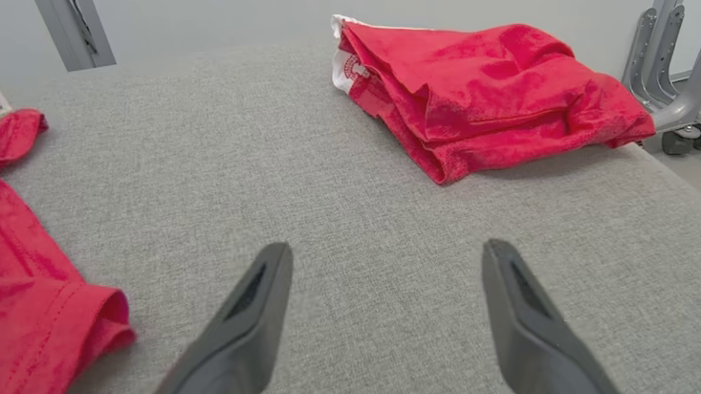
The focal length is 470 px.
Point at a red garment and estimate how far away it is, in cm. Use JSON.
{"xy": [489, 100], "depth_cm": 26.9}
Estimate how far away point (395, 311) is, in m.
0.205
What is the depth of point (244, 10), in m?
0.635
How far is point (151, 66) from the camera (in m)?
0.412
